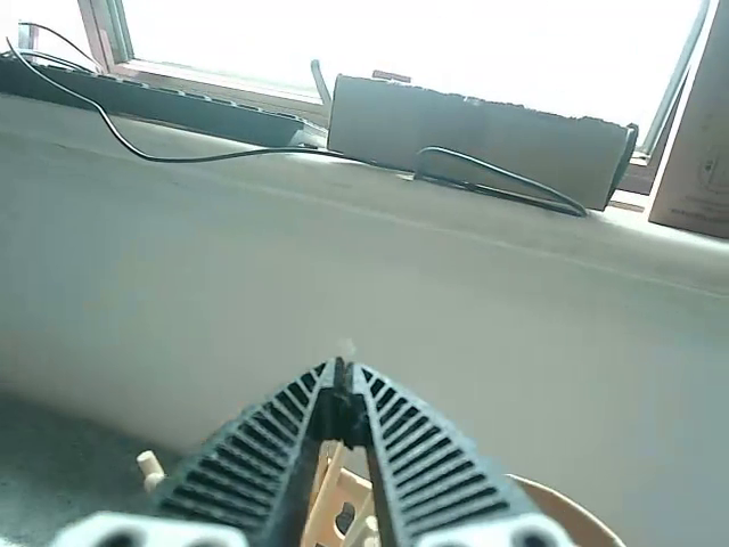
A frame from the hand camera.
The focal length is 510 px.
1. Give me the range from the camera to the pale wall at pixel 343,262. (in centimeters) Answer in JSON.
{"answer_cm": 37.7}
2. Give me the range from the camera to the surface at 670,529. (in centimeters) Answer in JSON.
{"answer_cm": 36.2}
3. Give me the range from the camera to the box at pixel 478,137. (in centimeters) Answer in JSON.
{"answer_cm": 31.3}
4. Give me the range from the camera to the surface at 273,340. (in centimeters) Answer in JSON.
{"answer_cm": 40.8}
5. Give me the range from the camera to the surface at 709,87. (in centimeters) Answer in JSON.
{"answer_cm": 34.2}
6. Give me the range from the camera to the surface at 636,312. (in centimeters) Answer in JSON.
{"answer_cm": 33.3}
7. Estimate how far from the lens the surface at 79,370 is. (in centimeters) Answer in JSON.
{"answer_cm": 46.4}
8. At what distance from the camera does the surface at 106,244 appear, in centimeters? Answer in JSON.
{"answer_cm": 42.6}
